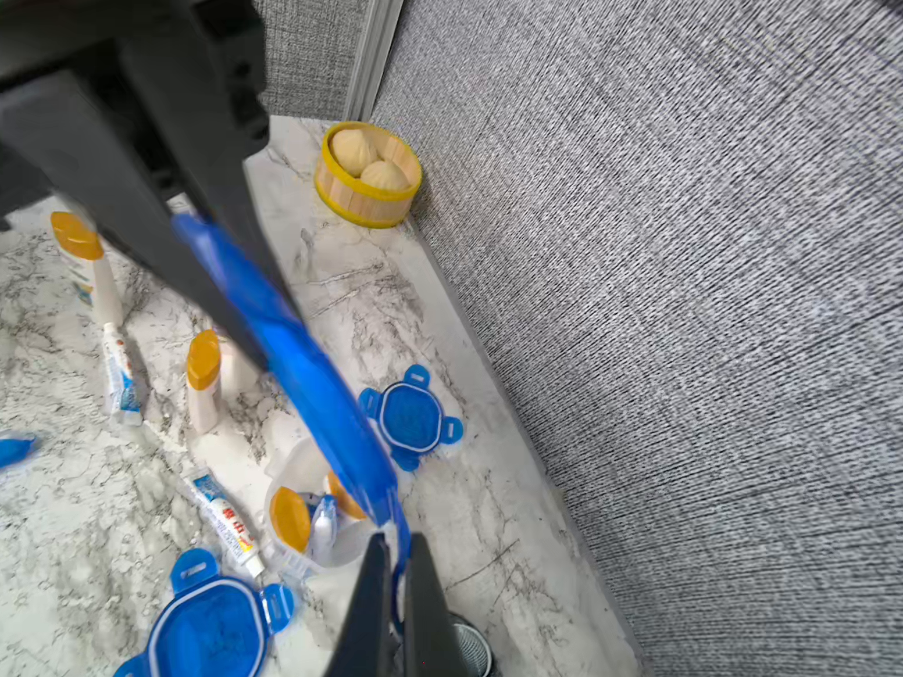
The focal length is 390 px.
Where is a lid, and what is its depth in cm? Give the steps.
Location: (204, 357)
Endpoints: (203, 331), (203, 389)
Size in the image = 389 − 331 = 58 px
Actual size ≈ 4.3 cm
Depth = focal length × actual size ÷ size in the image = 390 × 4.3 ÷ 58 = 28.9 cm
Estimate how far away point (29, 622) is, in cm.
28.0
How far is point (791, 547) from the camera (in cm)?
30.0
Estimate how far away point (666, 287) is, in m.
0.366
